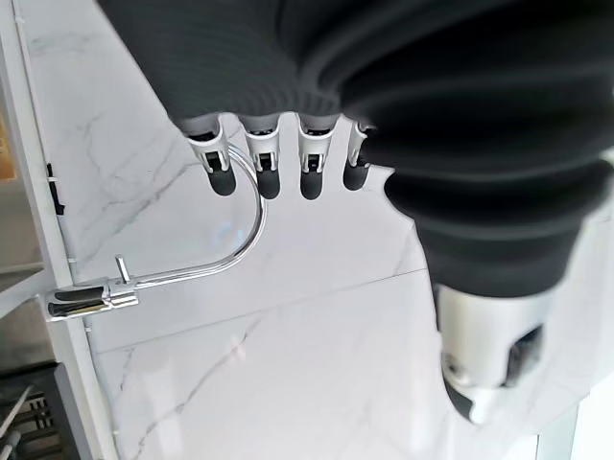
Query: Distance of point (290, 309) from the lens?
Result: 0.662 m
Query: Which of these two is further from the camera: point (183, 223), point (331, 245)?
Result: Point (331, 245)
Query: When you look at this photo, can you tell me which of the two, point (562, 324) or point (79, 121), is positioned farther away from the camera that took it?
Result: Point (562, 324)
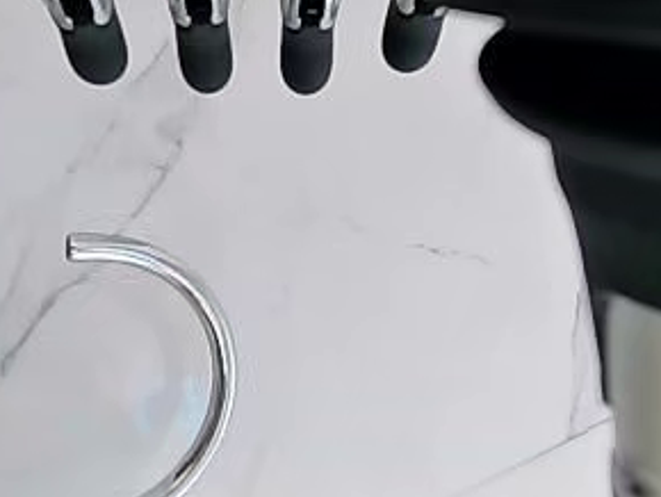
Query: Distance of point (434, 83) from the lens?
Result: 0.761 m
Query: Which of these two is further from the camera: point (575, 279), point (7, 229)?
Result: Point (575, 279)
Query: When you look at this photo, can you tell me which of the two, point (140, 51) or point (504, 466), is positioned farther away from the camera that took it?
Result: Point (504, 466)
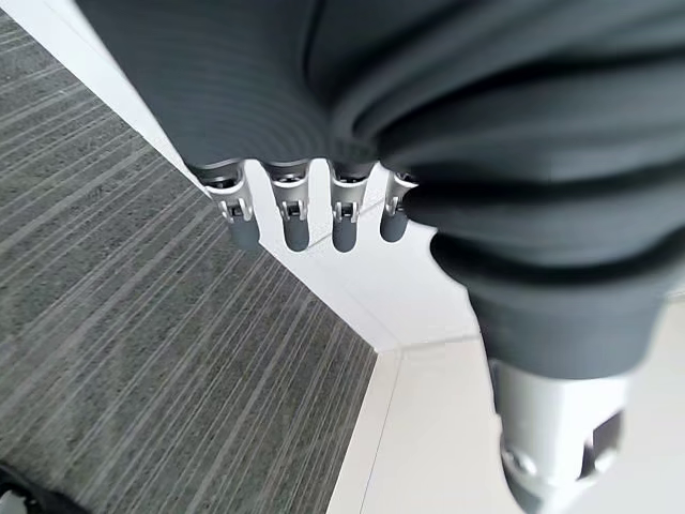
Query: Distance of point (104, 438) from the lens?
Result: 0.499 m
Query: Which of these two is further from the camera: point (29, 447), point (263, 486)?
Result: Point (263, 486)
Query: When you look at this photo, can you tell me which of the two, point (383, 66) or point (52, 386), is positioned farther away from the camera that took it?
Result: Point (52, 386)
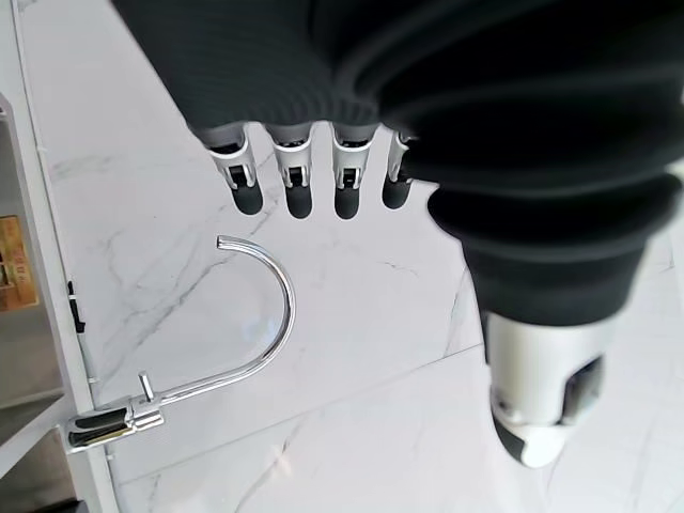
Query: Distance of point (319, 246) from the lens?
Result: 0.656 m
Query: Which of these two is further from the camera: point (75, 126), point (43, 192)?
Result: Point (75, 126)
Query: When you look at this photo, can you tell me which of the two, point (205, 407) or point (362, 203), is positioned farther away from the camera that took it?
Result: Point (362, 203)
